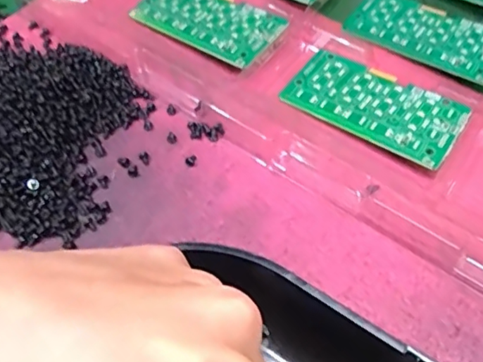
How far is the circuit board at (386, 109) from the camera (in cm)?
30.0
